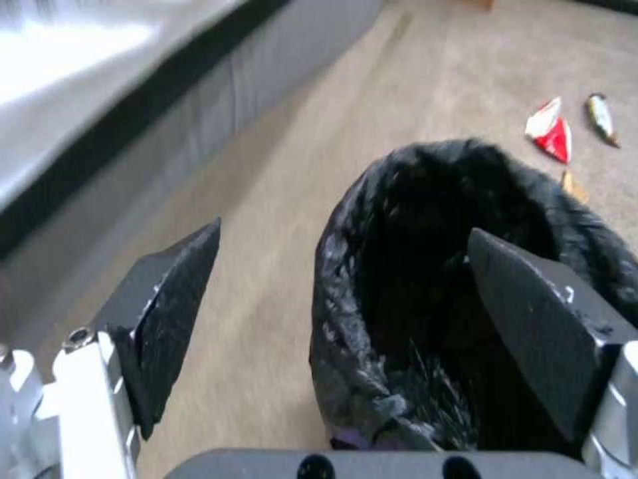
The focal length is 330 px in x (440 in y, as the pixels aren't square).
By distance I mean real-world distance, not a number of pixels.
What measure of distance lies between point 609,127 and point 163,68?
1.096 metres

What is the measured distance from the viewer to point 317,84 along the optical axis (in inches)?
34.76

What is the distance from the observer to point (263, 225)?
2.021 ft

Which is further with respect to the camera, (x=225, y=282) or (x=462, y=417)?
(x=225, y=282)

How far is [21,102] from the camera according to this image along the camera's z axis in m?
0.271

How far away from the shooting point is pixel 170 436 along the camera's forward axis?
42.5 cm

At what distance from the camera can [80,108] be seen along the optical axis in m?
0.333

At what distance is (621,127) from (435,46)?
548 mm

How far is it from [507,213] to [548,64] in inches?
40.05

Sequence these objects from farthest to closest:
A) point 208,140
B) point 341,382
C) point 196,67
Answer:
point 208,140 → point 196,67 → point 341,382

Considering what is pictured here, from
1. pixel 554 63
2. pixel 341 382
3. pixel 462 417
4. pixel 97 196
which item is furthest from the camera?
pixel 554 63

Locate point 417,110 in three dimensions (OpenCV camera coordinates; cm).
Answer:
(26.3, -25.6, 86.1)

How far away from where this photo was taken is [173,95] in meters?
0.557

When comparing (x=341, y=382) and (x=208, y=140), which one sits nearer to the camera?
(x=341, y=382)

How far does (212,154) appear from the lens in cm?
70.5

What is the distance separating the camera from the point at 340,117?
81.4 cm

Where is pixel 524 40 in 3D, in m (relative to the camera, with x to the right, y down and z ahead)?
(0.737, -0.530, 1.150)

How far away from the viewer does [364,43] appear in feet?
3.373

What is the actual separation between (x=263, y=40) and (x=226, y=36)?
14.5cm

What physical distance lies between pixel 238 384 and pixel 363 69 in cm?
75.5

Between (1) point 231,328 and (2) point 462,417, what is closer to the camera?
(2) point 462,417

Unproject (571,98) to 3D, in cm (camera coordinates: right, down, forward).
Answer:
(76.1, -31.7, 96.8)

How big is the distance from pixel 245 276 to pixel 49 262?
0.904ft
